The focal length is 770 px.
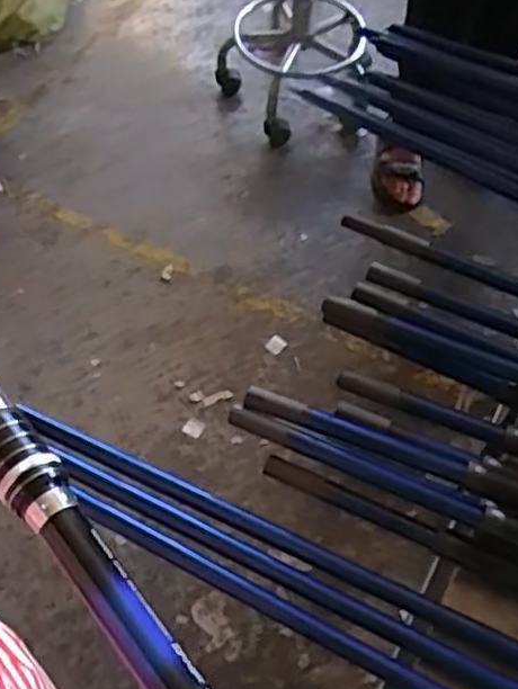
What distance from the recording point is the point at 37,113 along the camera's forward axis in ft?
5.992

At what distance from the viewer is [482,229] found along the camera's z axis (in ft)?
5.664

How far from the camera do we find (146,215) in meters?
1.730

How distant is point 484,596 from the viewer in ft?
1.622

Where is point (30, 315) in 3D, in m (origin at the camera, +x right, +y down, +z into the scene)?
(-0.468, -0.059, 1.561)

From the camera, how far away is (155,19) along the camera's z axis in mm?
2073

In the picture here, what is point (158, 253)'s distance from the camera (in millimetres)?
1655

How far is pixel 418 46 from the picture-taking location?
0.782 metres

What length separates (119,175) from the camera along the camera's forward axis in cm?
178.8

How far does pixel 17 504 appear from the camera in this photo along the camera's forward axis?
12.61 inches

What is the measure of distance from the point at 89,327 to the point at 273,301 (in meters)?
0.379

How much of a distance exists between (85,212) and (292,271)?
50.2 centimetres

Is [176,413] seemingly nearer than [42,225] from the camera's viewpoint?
Yes

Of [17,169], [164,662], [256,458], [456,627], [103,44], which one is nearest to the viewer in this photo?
[164,662]

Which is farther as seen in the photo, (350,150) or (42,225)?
(350,150)

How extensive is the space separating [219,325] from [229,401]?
0.178m

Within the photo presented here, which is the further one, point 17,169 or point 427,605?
point 17,169

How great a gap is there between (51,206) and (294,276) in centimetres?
57.3

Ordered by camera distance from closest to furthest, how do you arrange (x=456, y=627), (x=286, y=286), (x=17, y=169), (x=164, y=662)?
1. (x=164, y=662)
2. (x=456, y=627)
3. (x=286, y=286)
4. (x=17, y=169)

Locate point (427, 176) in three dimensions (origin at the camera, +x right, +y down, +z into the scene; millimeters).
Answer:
(372, -372, 1720)

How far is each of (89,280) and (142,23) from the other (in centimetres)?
87.0

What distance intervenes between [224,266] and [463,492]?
113.7cm

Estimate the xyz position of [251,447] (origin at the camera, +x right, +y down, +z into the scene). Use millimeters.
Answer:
(-14, 192, 1416)
